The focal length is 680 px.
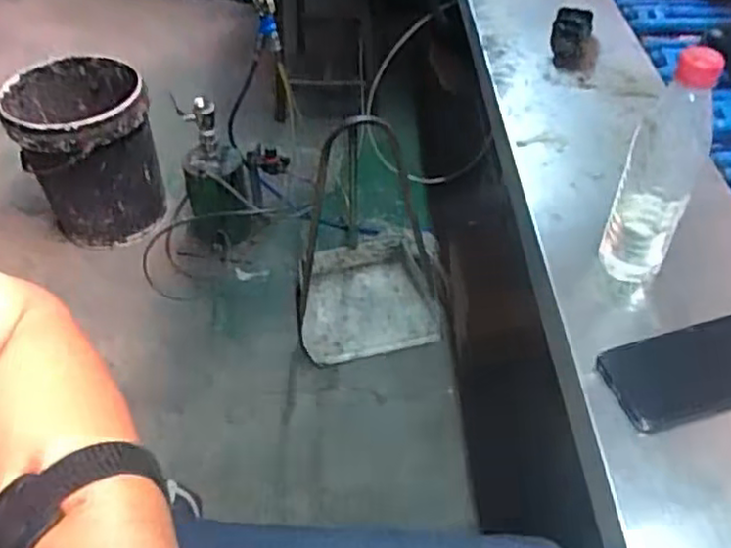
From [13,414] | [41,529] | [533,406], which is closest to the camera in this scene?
[41,529]

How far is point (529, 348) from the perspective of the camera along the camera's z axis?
143.0 cm

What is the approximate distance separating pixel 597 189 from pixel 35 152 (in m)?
1.456

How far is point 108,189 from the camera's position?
185.8cm

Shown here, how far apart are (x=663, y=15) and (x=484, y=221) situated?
3.174 feet

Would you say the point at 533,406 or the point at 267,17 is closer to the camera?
the point at 533,406

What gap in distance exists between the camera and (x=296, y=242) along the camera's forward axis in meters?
2.060

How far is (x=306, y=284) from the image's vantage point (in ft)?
5.926

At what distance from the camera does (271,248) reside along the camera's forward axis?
2076mm

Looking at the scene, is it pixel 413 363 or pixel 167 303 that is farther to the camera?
pixel 167 303

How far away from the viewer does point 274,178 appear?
2026 mm

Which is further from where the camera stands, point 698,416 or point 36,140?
point 36,140

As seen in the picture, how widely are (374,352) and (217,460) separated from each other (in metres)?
0.431

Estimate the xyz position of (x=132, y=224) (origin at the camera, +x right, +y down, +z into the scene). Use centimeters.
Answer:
(-66.6, -14.2, 197.9)

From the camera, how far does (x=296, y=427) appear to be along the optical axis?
1536 millimetres

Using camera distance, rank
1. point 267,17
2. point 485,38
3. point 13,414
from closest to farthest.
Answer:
point 13,414
point 485,38
point 267,17

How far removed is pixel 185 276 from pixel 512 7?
1.067 m

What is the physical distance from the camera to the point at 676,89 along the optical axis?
54.0cm

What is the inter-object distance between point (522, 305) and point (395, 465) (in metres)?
0.439

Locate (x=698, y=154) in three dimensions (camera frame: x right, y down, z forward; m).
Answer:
(0.285, -0.103, 0.566)

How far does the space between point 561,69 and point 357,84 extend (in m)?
1.530

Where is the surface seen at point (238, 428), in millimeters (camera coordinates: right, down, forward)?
(-285, 347, 1542)

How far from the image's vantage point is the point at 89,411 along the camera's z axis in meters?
0.340
